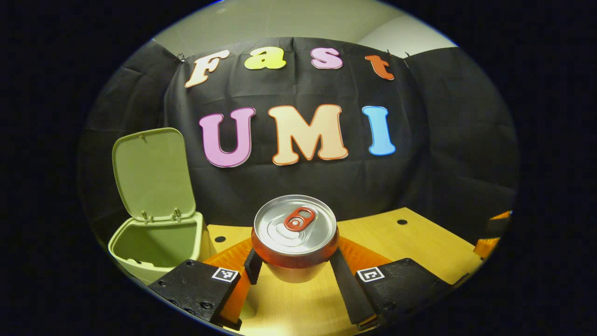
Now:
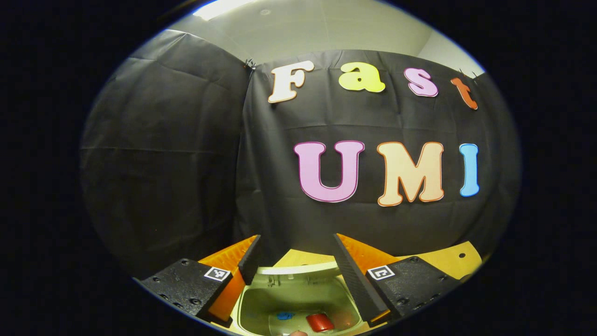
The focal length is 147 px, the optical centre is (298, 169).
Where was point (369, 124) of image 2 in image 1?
[262, 93]
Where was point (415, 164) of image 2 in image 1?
[308, 123]
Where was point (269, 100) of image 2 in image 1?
[186, 85]
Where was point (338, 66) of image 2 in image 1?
[249, 51]
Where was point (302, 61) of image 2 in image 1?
[221, 51]
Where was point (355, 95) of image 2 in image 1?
[256, 72]
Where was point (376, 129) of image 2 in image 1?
[270, 97]
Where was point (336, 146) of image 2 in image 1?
[232, 114]
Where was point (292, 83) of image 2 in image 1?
[206, 69]
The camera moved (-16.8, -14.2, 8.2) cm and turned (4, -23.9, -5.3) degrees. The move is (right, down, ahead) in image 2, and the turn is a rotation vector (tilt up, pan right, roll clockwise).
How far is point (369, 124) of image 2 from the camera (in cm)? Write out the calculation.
Same point in image 1: (262, 93)
Lens distortion: too large to triangulate
Estimated depth: about 53.4 cm
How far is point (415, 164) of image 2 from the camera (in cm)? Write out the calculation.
Same point in image 1: (308, 123)
Lens distortion: too large to triangulate
Estimated depth: about 46.0 cm
